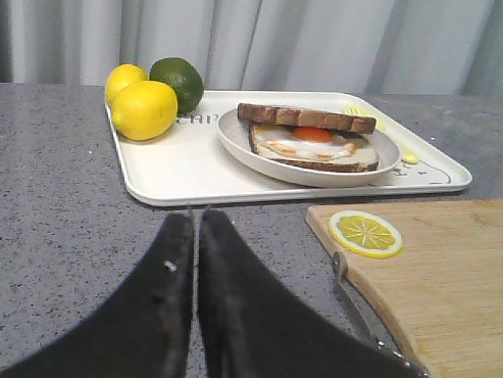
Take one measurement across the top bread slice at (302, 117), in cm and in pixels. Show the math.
Real span ≈ 14.6 cm
Opposite edges: (238, 111), (374, 125)
Apparent span = √((374 − 238)² + (125 − 111)²) = 137 px
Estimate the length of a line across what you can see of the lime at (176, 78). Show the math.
Real span ≈ 7.3 cm
Opposite edges: (161, 60), (198, 103)
Apparent span = √((198 − 161)² + (103 − 60)²) = 57 px
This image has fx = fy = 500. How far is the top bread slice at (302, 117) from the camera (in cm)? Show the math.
Depth = focal length × real span ÷ apparent span = 500 × 14.6 ÷ 137 = 53.3 cm
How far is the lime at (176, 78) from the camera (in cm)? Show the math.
Depth = focal length × real span ÷ apparent span = 500 × 7.3 ÷ 57 = 64.0 cm
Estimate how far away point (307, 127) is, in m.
0.552
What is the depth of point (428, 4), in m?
0.813
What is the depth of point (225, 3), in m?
0.721
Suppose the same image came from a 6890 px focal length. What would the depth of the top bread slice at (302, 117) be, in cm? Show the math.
Depth = focal length × real span ÷ apparent span = 6890 × 14.6 ÷ 137 = 734.3 cm
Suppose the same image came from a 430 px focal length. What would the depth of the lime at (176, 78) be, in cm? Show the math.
Depth = focal length × real span ÷ apparent span = 430 × 7.3 ÷ 57 = 55.1 cm
